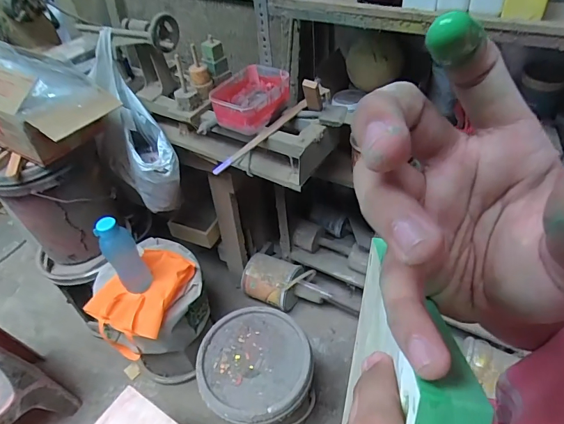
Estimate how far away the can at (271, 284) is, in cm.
156.7
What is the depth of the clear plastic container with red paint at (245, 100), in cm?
102.0
